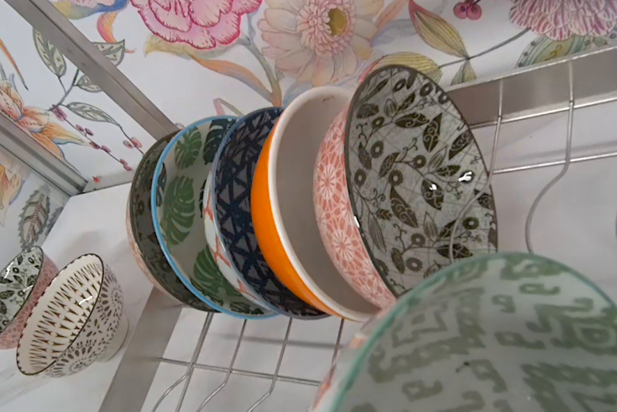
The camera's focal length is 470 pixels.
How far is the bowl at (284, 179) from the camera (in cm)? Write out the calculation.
True span ≈ 9.5 cm
Edges: (294, 100), (321, 310)
Span in pixels = √((321 − 294)² + (310 − 100)²) = 212 px
Depth = focal length × true span / span in pixels = 470 × 9.5 / 212 = 21.1 cm
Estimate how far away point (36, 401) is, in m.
0.49
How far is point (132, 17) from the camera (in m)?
0.47
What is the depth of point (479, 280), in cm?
11.5
